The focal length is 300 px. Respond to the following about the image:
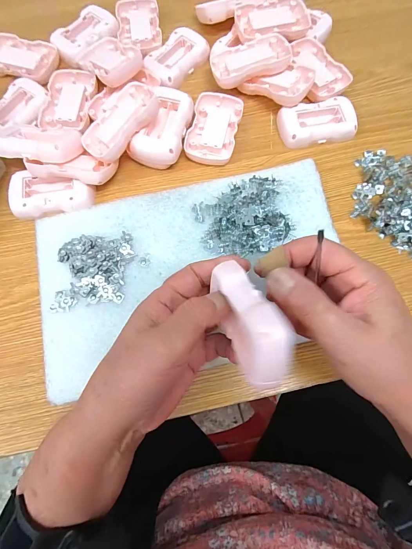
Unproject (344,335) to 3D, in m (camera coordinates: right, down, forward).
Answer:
(0.082, 0.036, 0.178)

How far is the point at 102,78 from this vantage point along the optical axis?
344 millimetres

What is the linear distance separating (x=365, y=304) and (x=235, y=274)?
0.083 metres

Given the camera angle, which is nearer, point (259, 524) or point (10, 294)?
point (259, 524)

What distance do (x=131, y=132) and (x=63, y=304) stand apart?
185 millimetres

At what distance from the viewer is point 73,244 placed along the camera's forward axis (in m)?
0.302

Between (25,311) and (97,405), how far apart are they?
0.162m

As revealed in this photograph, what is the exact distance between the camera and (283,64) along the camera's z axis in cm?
33.9

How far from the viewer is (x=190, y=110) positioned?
333 millimetres

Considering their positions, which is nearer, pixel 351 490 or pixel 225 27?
pixel 351 490

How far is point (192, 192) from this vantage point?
322mm

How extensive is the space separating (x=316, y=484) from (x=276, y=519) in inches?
3.05

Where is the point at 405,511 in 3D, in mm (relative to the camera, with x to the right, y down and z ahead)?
(136, 162, 204)

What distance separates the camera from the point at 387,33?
1.339 feet

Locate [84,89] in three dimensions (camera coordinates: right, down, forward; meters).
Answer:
(-0.146, -0.224, 0.361)

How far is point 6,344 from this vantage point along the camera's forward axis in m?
0.289

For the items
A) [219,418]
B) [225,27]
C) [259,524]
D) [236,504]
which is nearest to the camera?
[259,524]

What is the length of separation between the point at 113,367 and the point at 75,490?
0.082 m

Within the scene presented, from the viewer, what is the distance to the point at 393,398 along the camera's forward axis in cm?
17.8

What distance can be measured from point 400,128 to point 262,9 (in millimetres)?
225

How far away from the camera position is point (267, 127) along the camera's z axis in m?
0.360

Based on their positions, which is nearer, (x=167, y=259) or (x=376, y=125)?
(x=167, y=259)

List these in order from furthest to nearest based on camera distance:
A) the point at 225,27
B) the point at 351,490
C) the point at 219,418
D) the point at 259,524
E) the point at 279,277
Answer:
the point at 219,418 > the point at 225,27 > the point at 351,490 > the point at 259,524 > the point at 279,277
